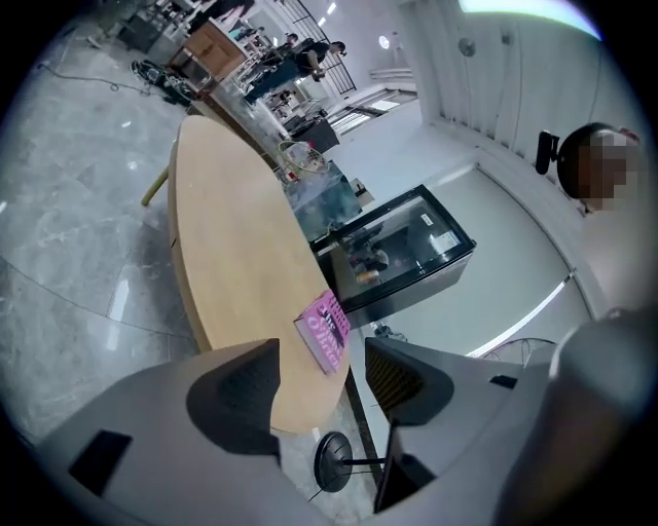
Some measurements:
Question: Which one is closer to the lens, the surface at (365, 170) or the surface at (442, 325), in this image?
Answer: the surface at (442, 325)

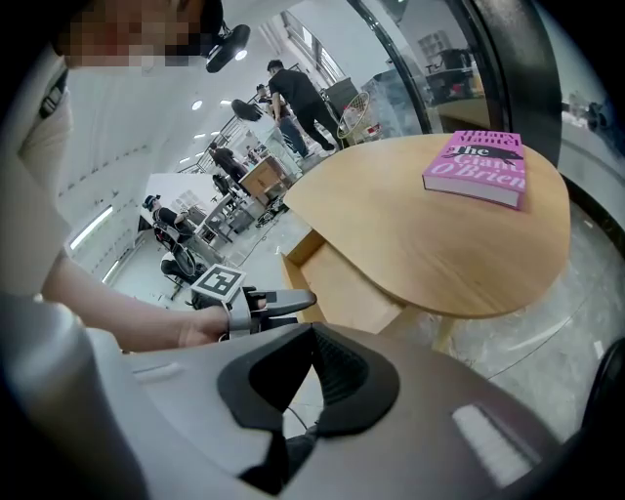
Question: Which one is closer to the lens, the surface at (351, 172) or the surface at (350, 265), in this image?
Answer: the surface at (350, 265)

